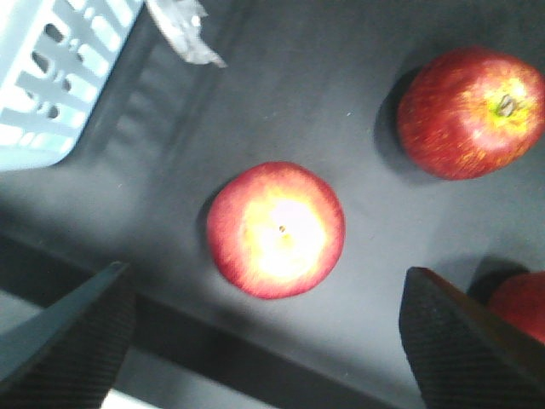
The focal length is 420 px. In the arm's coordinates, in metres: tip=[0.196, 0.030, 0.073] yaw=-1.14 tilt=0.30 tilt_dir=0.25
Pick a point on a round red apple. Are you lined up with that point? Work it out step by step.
Round red apple: at (275, 226)
Going straight down, the gripper lands at: (258, 230)
Offset right in the image ≈ 0.009 m
Offset up in the image ≈ 0.003 m
Image right, in the arm's axes = (cos(yaw), sin(yaw)) = (cos(-1.14), sin(-1.14)) = (0.418, -0.909)
Image up, in the arm's axes = (-sin(yaw), cos(yaw)) = (0.909, 0.418)
Move = offset right × image right + offset up × image up = 0.009 × (0.418, -0.909) + 0.003 × (0.909, 0.418) = (0.006, -0.007) m
Target = tip + move = (0.196, 0.030) + (0.006, -0.007) = (0.202, 0.023) m
Length of the move = √(0.006² + (-0.007)²) = 0.009 m
Lined up (within 0.02 m)? 0.009 < 0.02, so yes
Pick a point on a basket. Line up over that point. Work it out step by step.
Basket: at (61, 46)
Going straight down, the gripper lands at: (258, 230)
Offset right in the image ≈ -0.096 m
Offset up in the image ≈ 0.089 m
Image right, in the arm's axes = (cos(yaw), sin(yaw)) = (cos(-1.14), sin(-1.14)) = (0.418, -0.909)
Image up, in the arm's axes = (-sin(yaw), cos(yaw)) = (0.909, 0.418)
Move = offset right × image right + offset up × image up = -0.096 × (0.418, -0.909) + 0.089 × (0.909, 0.418) = (0.041, 0.124) m
Target = tip + move = (0.196, 0.030) + (0.041, 0.124) = (0.237, 0.154) m
Length of the move = √(0.041² + 0.124²) = 0.131 m
Already lined up (within 0.02 m)? 0.131 ≥ 0.02, so no
